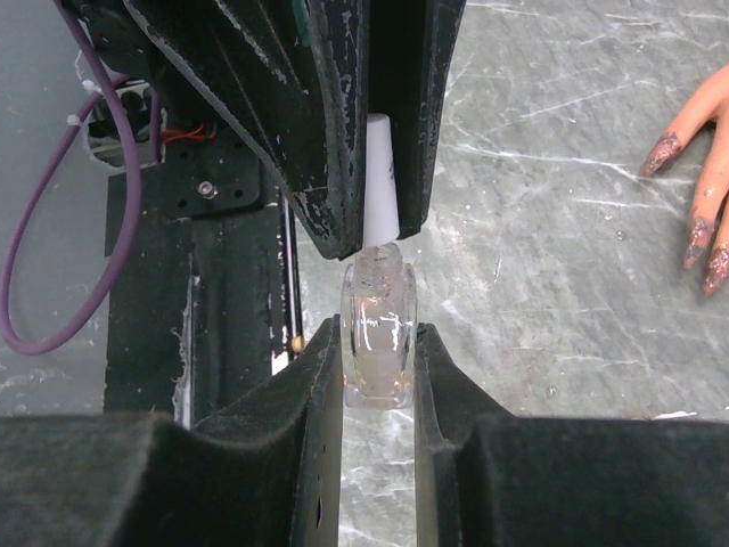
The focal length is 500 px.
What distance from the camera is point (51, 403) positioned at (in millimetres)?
325

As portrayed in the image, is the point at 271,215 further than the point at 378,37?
Yes

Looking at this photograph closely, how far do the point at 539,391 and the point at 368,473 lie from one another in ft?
0.354

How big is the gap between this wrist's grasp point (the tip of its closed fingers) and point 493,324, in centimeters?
16.4

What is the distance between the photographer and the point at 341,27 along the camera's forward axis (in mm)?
89

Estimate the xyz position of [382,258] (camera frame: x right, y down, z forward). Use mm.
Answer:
(5, -4, 133)

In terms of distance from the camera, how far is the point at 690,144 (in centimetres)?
31.3

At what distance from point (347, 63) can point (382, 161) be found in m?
0.027

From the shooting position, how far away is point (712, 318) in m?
0.274

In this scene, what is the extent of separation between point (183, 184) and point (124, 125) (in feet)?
0.168

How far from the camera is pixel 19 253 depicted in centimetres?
36.9

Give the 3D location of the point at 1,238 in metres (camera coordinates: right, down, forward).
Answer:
(-0.261, -0.025, 0.375)

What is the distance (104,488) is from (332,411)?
5.1cm

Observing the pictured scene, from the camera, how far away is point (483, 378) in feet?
0.940

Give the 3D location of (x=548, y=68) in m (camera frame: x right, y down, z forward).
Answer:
(0.135, -0.150, 0.351)

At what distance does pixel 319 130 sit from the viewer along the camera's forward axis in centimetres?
10.7

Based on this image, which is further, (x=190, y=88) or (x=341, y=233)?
(x=190, y=88)

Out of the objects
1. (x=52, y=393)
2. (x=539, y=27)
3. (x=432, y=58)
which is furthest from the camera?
(x=539, y=27)

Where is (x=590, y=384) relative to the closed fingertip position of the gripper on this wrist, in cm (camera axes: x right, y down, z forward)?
(12.4, 4.6, 12.5)

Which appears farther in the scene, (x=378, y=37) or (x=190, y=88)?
(x=190, y=88)

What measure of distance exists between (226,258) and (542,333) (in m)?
0.211

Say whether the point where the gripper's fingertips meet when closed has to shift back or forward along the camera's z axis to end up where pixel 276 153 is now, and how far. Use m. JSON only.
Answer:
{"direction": "back", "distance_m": 0.028}

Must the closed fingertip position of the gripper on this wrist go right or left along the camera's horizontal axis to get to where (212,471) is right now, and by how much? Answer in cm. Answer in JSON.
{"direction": "left", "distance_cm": 1.8}

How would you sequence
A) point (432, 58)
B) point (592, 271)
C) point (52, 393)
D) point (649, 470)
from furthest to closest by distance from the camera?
point (52, 393), point (592, 271), point (432, 58), point (649, 470)

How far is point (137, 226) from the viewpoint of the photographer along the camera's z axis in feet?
1.161

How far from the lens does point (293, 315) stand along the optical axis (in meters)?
0.321

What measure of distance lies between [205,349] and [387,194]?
0.776ft
